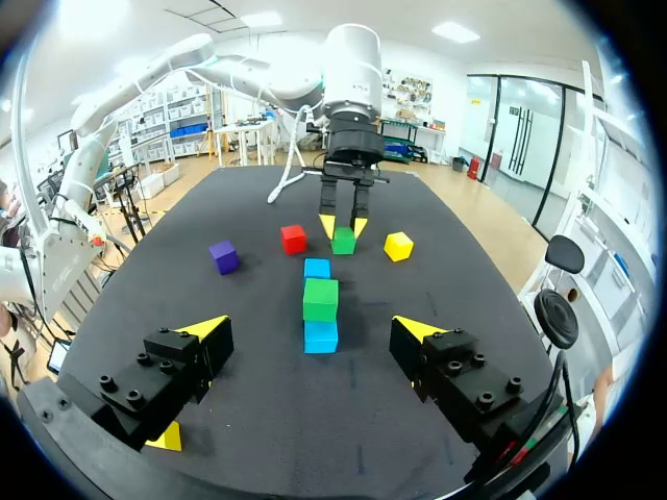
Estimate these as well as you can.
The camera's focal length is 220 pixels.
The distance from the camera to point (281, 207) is 43.9 cm.
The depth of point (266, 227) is 38.0 cm.
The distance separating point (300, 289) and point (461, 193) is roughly 331.9 cm.
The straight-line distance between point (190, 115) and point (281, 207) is 442.6 cm.
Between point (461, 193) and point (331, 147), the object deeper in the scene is point (461, 193).
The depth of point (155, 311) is 21.4 cm.
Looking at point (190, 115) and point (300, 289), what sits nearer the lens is point (300, 289).
